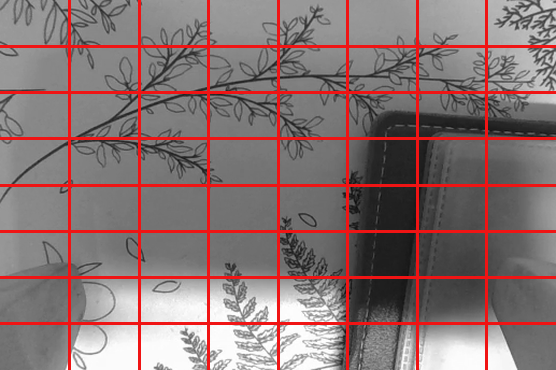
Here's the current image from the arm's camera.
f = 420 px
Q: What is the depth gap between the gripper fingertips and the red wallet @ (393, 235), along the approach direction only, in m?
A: 0.011
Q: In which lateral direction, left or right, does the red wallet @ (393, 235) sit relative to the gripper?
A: right
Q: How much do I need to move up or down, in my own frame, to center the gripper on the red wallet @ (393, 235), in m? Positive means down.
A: -0.004
